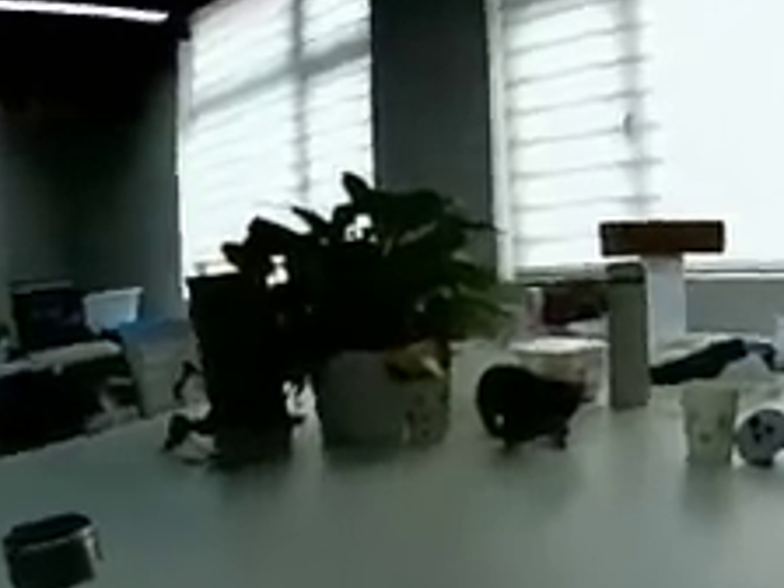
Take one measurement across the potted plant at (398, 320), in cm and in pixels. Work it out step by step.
Real size: about 31.2 cm
Edge pixels: (338, 207), (446, 411)
Size in pixels = sqrt((446 - 338)^2 + (411 - 207)^2) = 231 px
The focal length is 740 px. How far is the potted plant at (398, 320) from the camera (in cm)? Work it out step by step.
Depth = focal length * real size / size in pixels = 740 * 31.2 / 231 = 99.9 cm
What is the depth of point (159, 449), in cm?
101.9
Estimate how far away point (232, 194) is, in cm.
368.7
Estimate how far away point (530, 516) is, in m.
0.675
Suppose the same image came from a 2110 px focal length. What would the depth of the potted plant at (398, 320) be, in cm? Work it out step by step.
Depth = focal length * real size / size in pixels = 2110 * 31.2 / 231 = 285.0 cm
